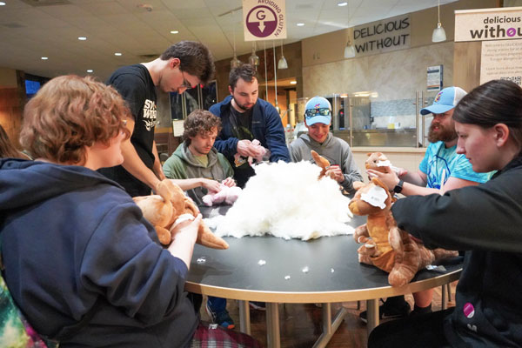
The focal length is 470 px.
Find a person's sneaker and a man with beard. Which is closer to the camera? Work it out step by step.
Person's sneaker: at (390, 311), depth: about 270.9 cm
Man with beard: at (431, 181), depth: about 240.5 cm
Compare the depths: 240.5 < 270.9
Closer: man with beard
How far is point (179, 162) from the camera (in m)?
2.805
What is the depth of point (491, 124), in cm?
145.3
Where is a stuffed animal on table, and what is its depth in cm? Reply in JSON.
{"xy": [388, 237], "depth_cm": 152.8}
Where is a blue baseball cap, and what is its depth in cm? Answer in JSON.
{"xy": [445, 101], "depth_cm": 223.4}
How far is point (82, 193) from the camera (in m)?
1.285
